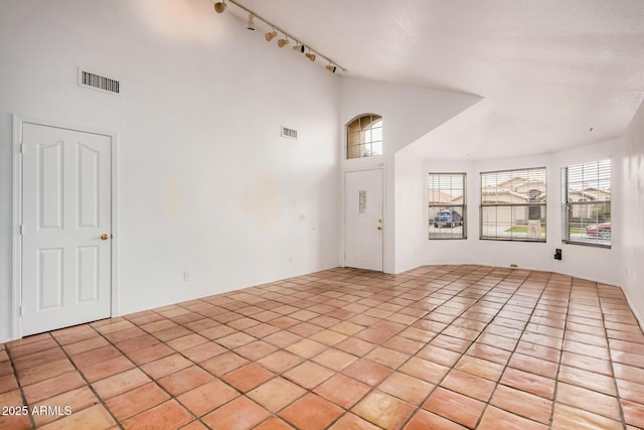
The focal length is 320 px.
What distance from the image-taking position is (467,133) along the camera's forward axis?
576 centimetres

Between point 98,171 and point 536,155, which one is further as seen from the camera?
point 536,155

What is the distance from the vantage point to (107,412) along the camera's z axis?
74.9 inches

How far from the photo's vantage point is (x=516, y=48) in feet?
9.89

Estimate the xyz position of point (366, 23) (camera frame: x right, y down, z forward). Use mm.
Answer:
(514, -2196, 3627)

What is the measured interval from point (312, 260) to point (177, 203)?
2.83 m

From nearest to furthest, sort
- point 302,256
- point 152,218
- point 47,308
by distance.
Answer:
point 47,308 < point 152,218 < point 302,256

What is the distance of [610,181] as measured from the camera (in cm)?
509

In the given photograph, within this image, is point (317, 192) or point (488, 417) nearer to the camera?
point (488, 417)

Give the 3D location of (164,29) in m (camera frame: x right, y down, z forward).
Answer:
(-1.95, -2.30, 3.92)

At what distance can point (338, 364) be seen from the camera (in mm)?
2488

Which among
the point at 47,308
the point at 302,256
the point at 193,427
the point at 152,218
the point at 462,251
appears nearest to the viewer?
the point at 193,427

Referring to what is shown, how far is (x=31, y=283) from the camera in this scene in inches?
120

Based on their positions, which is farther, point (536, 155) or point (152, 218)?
point (536, 155)

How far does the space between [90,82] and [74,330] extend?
2.60 m

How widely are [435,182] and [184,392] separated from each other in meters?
6.38

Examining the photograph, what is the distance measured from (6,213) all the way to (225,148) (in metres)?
2.47

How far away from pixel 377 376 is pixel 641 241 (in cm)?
337

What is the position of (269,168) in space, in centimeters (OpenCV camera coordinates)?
(-88, -77, 523)

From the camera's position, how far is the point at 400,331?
124 inches

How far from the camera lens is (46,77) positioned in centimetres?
311

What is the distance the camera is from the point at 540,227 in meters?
6.38

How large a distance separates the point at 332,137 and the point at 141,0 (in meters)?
3.77
